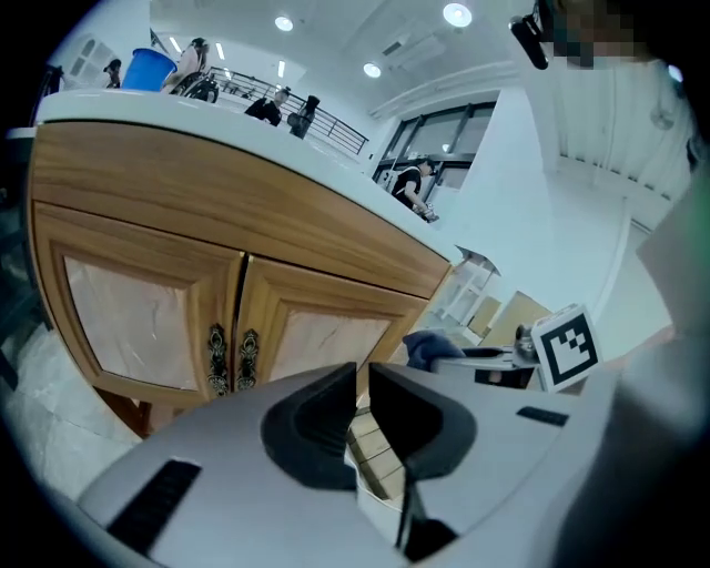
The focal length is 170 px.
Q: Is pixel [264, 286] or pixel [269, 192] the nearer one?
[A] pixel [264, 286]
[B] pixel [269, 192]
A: B
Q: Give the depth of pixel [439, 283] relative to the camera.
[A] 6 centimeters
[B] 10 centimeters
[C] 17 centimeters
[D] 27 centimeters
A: D
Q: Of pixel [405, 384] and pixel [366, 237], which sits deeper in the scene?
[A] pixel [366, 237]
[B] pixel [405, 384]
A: A
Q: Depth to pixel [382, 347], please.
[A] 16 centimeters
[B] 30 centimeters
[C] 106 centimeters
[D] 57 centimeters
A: B
